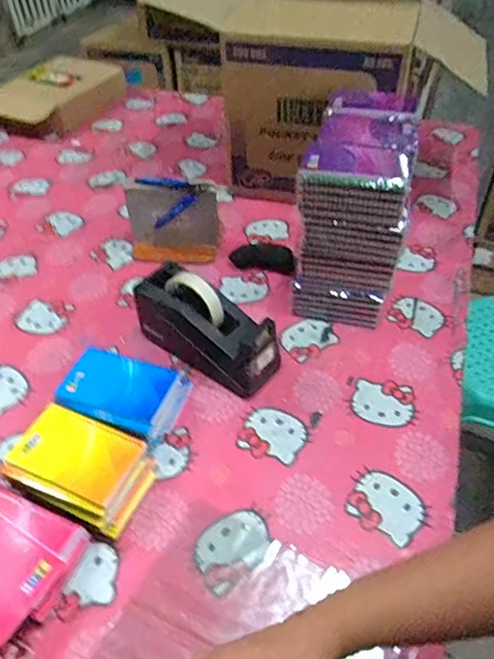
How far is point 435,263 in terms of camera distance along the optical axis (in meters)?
0.888

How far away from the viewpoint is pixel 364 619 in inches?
14.02

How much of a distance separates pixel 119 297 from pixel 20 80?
81.4 centimetres

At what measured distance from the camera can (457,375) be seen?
0.716 metres

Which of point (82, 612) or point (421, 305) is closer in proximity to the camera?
point (82, 612)

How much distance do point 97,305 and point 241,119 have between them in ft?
1.419

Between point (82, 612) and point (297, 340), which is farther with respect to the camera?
point (297, 340)

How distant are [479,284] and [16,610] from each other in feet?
6.922

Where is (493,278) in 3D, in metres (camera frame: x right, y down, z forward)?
(1.003, -0.206, 2.132)

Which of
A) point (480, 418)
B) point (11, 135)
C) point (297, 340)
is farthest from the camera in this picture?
point (11, 135)

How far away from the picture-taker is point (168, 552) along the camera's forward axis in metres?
0.548

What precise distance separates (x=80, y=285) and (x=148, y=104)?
2.371 ft

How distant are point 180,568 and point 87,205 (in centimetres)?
72.8

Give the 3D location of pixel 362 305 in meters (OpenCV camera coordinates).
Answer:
(0.169, -0.035, 0.767)

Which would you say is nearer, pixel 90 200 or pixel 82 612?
pixel 82 612

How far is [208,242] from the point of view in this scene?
89.2 centimetres

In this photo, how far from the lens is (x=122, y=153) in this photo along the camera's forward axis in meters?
1.196

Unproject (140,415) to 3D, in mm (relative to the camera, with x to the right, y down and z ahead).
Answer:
(-124, 101, 613)

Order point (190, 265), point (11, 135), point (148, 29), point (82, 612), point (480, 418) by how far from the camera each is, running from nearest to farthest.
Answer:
1. point (82, 612)
2. point (190, 265)
3. point (480, 418)
4. point (11, 135)
5. point (148, 29)

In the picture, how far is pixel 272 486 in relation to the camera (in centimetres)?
59.8

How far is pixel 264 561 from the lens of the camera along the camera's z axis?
1.765ft

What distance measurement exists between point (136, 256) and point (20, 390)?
12.18 inches

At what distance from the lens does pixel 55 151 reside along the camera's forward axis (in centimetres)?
118.6
